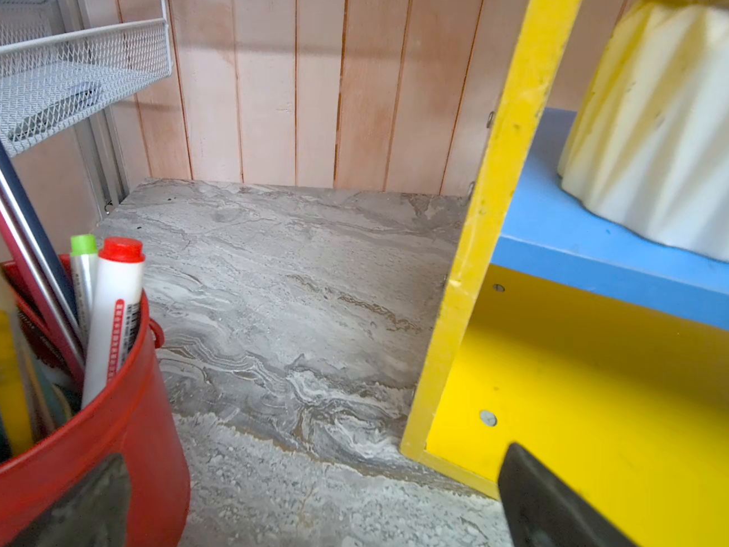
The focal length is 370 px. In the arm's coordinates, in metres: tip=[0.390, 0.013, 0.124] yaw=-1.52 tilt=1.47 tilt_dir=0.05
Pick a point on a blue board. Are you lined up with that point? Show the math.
Blue board: pixel (652, 281)
Spot straight below the gripper: below the image
Gap right in the image ≈ 0.105 m
Gap up in the image ≈ 0.042 m
Image right, in the arm's axes = (cos(yaw), sin(yaw)) = (cos(-1.52), sin(-1.52)) = (0.051, -0.999)
Image up, in the arm's axes = (-sin(yaw), cos(yaw)) = (0.999, 0.051)
Move = gap right × image right + gap up × image up = 0.105 × (0.051, -0.999) + 0.042 × (0.999, 0.051) = (0.047, -0.103) m
Goal = tip + move = (0.390, 0.013) + (0.047, -0.103) = (0.437, -0.090) m
Distance to move = √(0.047² + (-0.103)²) = 0.113 m
Lined up (within 0.02 m)? 0.113 ≥ 0.02, so no
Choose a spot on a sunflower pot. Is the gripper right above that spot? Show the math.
Sunflower pot: pixel (711, 153)
Spot straight below the gripper: below the image
Gap right in the image ≈ 0.119 m
Gap up in the image ≈ 0.058 m
Image right, in the arm's axes = (cos(yaw), sin(yaw)) = (cos(-1.52), sin(-1.52)) = (0.051, -0.999)
Image up, in the arm's axes = (-sin(yaw), cos(yaw)) = (0.999, 0.051)
Move = gap right × image right + gap up × image up = 0.119 × (0.051, -0.999) + 0.058 × (0.999, 0.051) = (0.064, -0.116) m
Goal = tip + move = (0.390, 0.013) + (0.064, -0.116) = (0.454, -0.103) m
Distance to move = √(0.064² + (-0.116)²) = 0.132 m
Lined up (within 0.02 m)? 0.132 ≥ 0.02, so no
